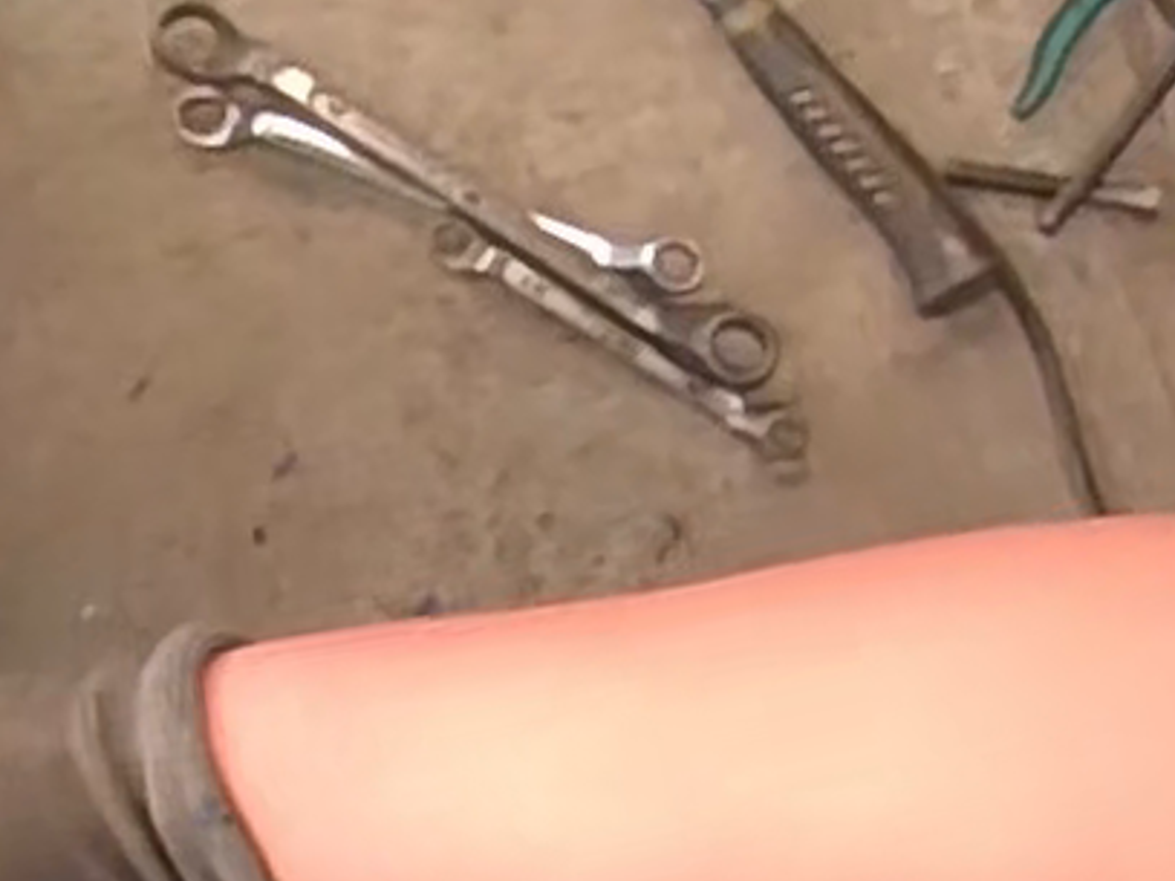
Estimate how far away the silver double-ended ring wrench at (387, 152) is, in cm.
91.1
